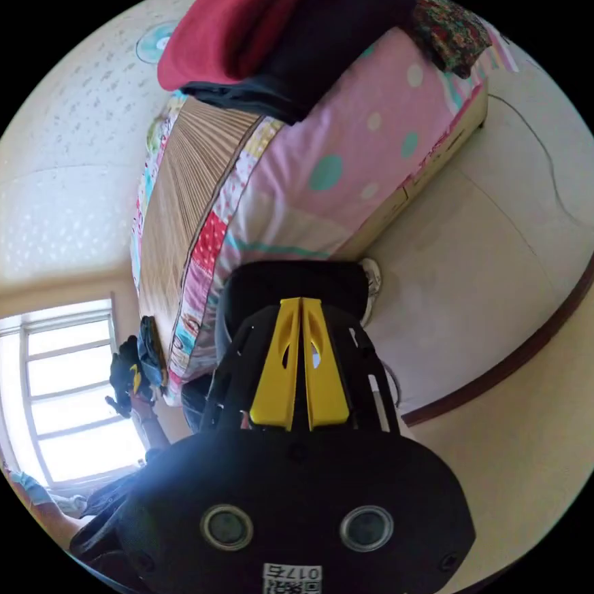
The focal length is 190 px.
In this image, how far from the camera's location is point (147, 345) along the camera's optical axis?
2.507 feet

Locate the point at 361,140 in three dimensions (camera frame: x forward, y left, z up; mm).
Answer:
(230, -100, 244)

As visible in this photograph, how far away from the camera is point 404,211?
0.618 metres

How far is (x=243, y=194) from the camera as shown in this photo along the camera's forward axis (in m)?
0.256

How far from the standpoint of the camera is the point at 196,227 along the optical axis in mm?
320

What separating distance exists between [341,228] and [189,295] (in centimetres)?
38.9

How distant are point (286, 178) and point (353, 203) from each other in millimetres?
181

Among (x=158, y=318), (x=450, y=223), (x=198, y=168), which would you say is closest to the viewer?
(x=198, y=168)

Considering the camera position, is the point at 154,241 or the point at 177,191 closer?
the point at 177,191

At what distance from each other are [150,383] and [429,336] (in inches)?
56.03

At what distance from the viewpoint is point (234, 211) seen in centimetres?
27.6

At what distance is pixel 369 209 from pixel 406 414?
845 millimetres

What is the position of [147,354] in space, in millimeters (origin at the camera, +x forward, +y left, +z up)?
(775, 771, -289)

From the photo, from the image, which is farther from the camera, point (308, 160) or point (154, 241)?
point (154, 241)

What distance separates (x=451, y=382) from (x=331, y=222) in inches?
29.58

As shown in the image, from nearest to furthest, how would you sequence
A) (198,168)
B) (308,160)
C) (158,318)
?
(308,160), (198,168), (158,318)

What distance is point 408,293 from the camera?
662 mm

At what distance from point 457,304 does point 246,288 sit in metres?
0.699

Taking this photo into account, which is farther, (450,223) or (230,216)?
(450,223)

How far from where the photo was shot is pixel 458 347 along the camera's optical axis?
1.793ft

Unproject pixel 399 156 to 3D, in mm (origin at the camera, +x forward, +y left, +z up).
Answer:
(292, -206, 283)

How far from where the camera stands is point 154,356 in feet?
2.484

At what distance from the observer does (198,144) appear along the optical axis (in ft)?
1.187
